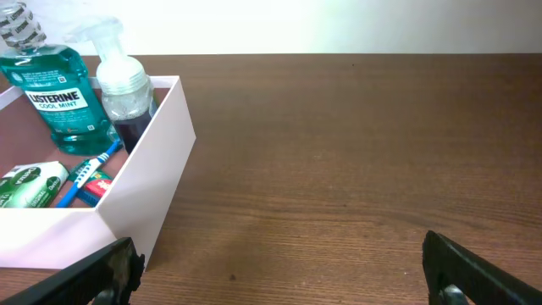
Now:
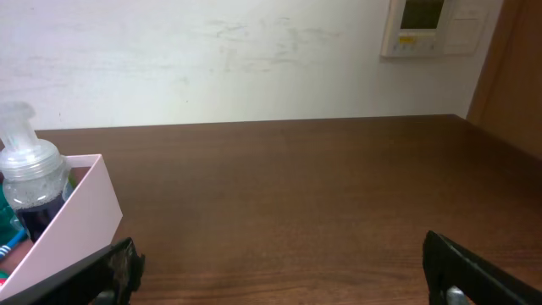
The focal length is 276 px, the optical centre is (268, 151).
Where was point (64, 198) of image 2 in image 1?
[151, 115]
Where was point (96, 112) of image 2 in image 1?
[166, 38]
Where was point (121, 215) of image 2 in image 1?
[195, 137]
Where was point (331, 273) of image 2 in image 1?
[400, 212]
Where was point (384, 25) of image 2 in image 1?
out of view
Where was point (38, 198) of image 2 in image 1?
[130, 112]
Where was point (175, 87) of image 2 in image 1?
[243, 13]
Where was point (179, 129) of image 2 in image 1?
[244, 58]
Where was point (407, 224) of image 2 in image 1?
[493, 174]
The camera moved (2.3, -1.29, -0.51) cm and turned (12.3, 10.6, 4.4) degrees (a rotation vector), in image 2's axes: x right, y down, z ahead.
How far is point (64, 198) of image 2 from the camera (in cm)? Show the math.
Match in image 1: (151, 115)
Lens distortion: small
With the camera's turn undone = (151, 115) rotated by (-12.3, -10.6, -4.4) degrees = (85, 186)
Parallax in x = 85 - 64 = 21 px
Pixels from centre = 85 - 268 = -183 px
Depth = (focal length × move right - pixels from centre × move ahead) / parallax = (276 × 2.3 - (-183) × (-0.51)) / 21 = (634.8 - 93.33) / 21 = 541.47 / 21 = 25.8 cm
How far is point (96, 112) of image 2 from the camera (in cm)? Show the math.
Match in image 1: (166, 38)
Lens distortion: small
With the camera's turn undone = (166, 38) rotated by (-12.3, -10.6, -4.4) degrees = (105, 106)
Parallax in x = 105 - 96 = 9 px, too small to triangulate
Depth by eye ≈ 58.0 cm
